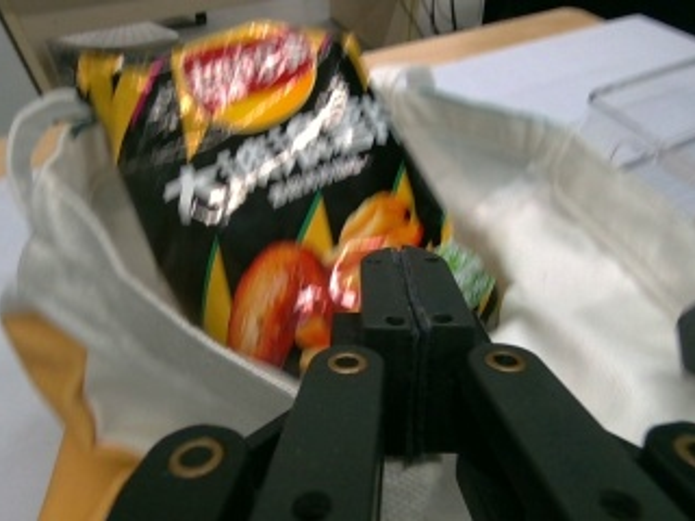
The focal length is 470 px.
> camera to the spot at (509, 79) distance pls
18.5 inches from the camera.
> quick q: the white cloth tote bag at (565, 242) under 4 inches from the cam?
no
> I want to know how far the spot at (563, 105) is from the camera.
Depth: 17.2 inches.
> Give me the difference in range between the spot at (591, 185) and the spot at (394, 242), the first being farther.
Estimated 1.5 inches.
> How far off is the spot at (474, 417) from whoever took this picture?
It's roughly 2.9 inches from the lens.
